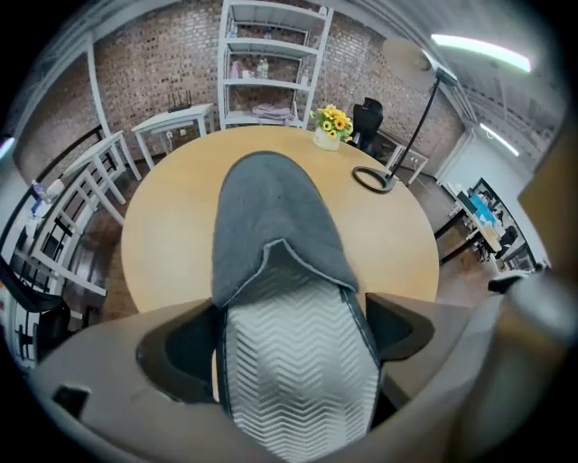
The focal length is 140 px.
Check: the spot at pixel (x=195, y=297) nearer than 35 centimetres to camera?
Yes.
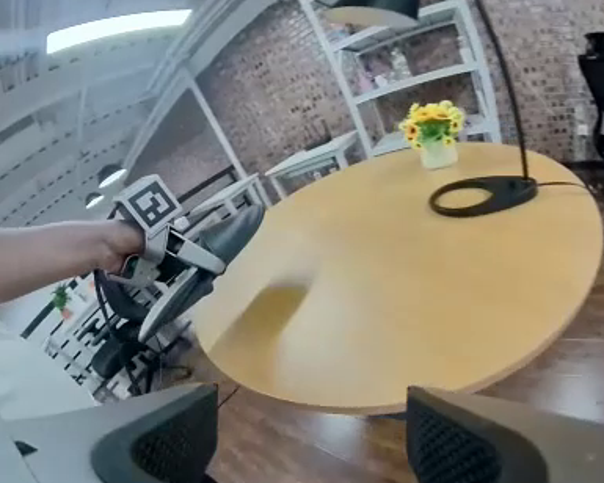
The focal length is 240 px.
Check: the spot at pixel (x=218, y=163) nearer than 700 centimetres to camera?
Yes.
